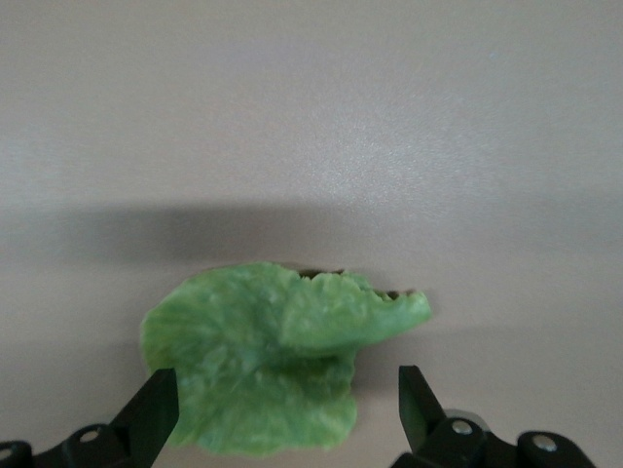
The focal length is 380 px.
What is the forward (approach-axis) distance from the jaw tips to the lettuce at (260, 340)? 1.2 cm
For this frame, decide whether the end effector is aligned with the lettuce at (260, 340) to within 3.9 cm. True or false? true
